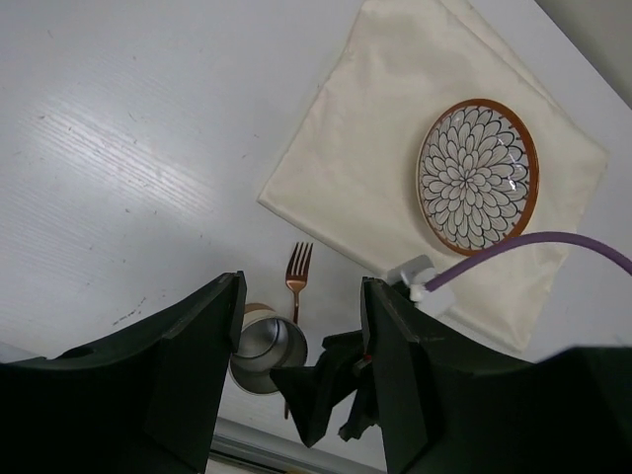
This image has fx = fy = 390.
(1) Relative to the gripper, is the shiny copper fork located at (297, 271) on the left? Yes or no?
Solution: Yes.
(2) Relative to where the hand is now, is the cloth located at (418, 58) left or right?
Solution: Right, judging by the image.
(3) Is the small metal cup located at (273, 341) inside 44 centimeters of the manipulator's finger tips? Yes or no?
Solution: Yes.
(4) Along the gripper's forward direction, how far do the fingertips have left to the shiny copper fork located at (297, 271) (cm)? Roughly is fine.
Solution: The shiny copper fork located at (297, 271) is 18 centimeters ahead.
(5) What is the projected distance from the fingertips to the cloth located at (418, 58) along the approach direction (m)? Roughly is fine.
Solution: 0.40 meters.
